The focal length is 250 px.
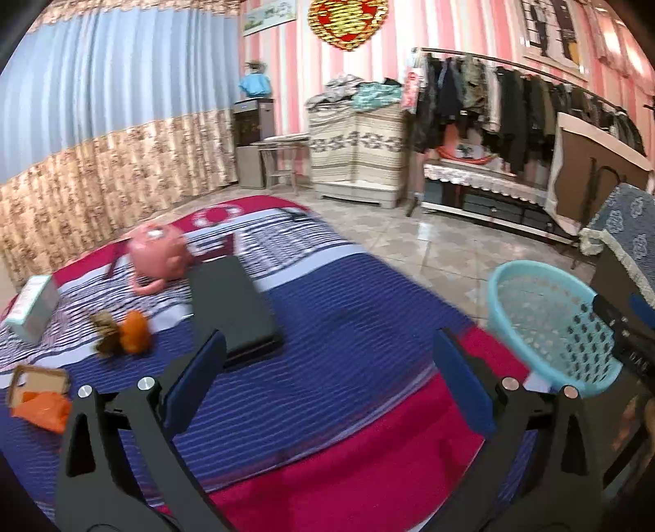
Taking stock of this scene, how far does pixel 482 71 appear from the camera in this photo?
1.120 meters

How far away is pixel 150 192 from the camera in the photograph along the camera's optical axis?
6.413ft

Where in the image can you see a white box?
[33, 303]

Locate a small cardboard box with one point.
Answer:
[49,380]

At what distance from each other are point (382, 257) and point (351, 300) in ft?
3.614

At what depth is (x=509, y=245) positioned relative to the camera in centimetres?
143.5

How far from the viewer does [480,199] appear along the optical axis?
1.630m

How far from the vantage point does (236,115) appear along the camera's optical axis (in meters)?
2.347

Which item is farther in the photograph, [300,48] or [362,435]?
[300,48]

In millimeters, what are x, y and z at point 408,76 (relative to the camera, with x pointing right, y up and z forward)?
(569, 1287, 1361)

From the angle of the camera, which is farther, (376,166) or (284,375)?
(376,166)

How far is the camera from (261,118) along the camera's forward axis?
229.7 cm

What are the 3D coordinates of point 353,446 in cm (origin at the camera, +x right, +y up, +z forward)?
(1.6, -11.5, 12.6)

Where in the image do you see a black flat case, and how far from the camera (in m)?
(233, 303), 0.232 m

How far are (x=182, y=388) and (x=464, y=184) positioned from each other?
1.994 metres

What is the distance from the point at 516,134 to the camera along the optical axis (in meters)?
1.167

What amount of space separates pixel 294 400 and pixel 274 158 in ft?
8.821

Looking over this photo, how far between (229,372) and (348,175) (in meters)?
1.935

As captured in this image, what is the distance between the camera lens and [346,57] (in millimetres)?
1837
